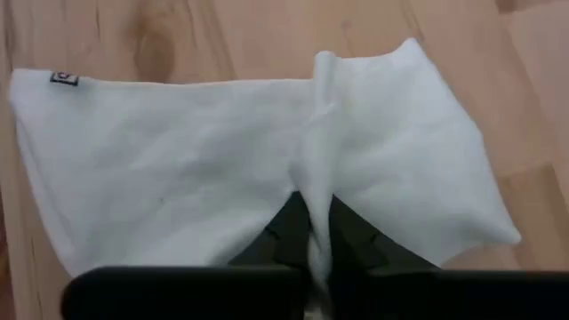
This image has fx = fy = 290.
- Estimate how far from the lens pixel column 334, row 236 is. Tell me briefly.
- It's roughly 8.0 centimetres from the lens.
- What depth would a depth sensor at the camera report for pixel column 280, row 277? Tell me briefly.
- About 3.6 centimetres from the camera.
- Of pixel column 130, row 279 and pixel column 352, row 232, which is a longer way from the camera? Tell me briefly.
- It would be pixel column 352, row 232.
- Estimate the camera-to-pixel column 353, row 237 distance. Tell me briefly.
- Around 7.1 centimetres.
